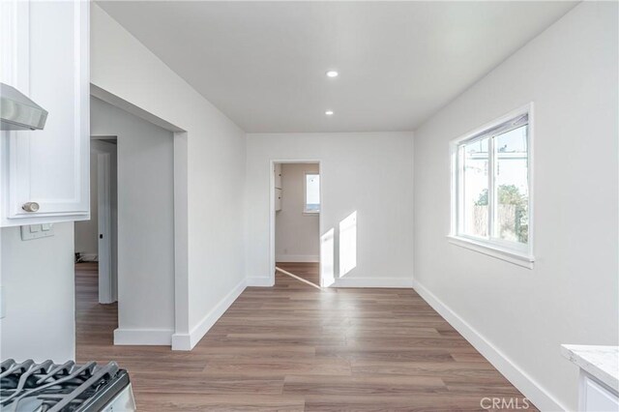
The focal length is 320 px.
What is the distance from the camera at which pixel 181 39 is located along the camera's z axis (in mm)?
2127

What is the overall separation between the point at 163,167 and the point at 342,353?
244cm

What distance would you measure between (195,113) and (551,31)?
2884mm

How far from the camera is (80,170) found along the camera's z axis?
1206 millimetres

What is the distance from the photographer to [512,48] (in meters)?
2.28

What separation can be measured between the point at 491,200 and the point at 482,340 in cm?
126

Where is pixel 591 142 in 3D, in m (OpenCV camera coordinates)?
(1.51, -0.34, 1.71)

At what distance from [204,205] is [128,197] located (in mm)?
728

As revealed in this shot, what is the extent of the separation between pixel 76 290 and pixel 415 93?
5724 millimetres

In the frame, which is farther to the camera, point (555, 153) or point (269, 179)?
point (269, 179)

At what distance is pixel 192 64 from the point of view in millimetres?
2514

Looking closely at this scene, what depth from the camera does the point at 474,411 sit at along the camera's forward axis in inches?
82.4

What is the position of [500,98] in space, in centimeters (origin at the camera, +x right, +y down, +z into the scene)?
(153, -87, 255)

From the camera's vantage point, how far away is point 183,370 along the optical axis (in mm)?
2627

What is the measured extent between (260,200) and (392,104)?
259 centimetres

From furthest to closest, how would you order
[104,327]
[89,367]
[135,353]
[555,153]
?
[104,327], [135,353], [555,153], [89,367]

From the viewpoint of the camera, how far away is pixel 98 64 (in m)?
1.80

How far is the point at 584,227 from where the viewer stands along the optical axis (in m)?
1.75

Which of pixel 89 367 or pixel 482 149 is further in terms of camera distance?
pixel 482 149

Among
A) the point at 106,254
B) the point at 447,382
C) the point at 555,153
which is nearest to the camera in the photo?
the point at 555,153

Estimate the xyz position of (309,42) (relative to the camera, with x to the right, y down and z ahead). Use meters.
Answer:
(0.00, -1.12, 2.17)

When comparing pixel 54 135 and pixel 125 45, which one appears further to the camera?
pixel 125 45

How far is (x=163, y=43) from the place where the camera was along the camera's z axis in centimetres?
218
